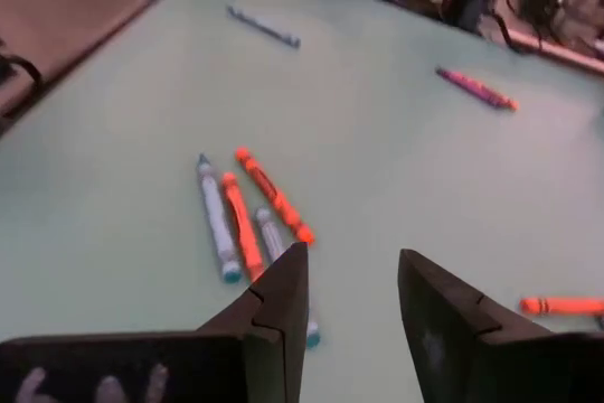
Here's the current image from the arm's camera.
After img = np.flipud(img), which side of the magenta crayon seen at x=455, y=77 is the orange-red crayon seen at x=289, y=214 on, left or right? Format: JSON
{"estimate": "left"}
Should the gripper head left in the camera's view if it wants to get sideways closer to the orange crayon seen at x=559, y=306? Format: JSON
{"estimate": "no"}
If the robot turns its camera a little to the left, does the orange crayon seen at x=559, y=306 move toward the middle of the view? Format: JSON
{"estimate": "no"}
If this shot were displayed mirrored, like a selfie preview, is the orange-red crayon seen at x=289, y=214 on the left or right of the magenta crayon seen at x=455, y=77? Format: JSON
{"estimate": "right"}
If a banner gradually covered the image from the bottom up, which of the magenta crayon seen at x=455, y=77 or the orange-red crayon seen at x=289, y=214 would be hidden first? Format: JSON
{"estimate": "the orange-red crayon"}
